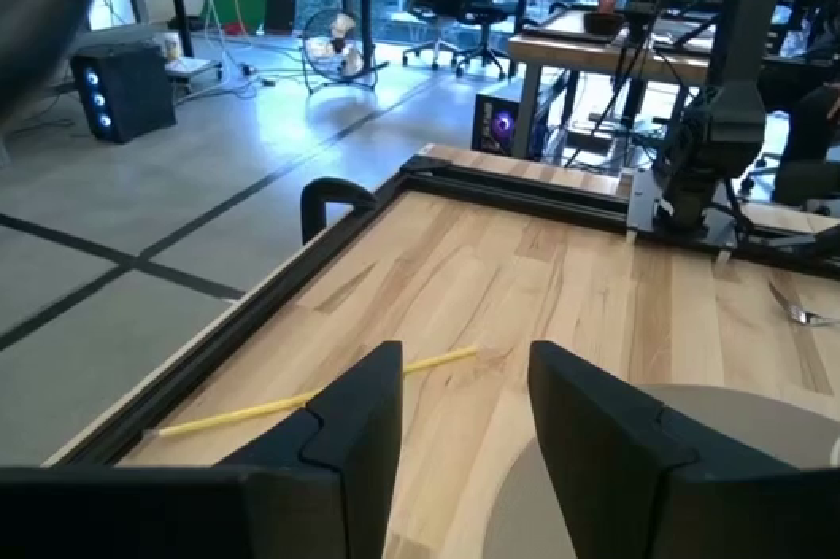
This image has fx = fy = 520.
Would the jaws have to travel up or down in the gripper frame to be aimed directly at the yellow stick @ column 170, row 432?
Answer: down
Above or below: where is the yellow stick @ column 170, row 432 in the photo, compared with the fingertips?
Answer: below
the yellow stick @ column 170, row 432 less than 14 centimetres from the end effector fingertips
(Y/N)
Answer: N
